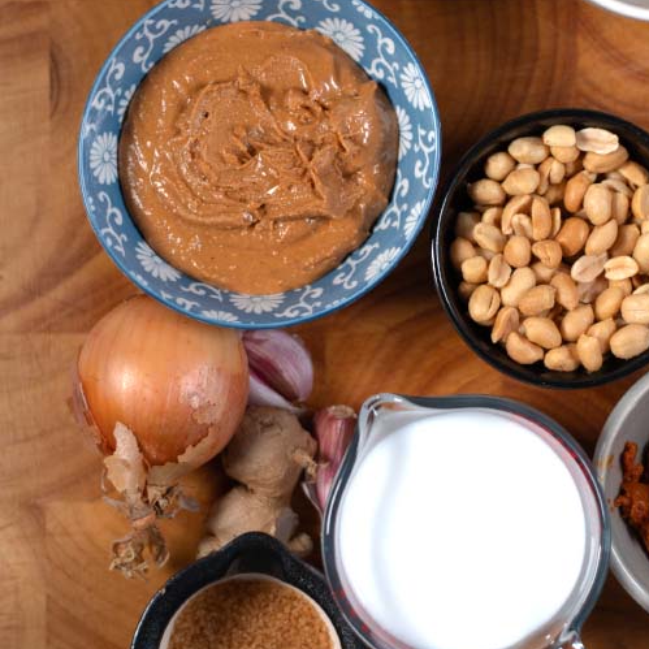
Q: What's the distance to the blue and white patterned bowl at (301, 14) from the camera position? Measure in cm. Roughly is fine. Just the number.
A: 61
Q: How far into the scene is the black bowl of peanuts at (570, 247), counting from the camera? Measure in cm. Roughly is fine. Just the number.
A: 61
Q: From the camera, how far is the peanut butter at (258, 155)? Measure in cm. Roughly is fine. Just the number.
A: 59
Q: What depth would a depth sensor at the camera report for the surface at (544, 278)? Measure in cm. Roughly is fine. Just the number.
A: 61
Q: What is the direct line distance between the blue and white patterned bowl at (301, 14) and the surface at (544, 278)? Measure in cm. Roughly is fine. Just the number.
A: 12
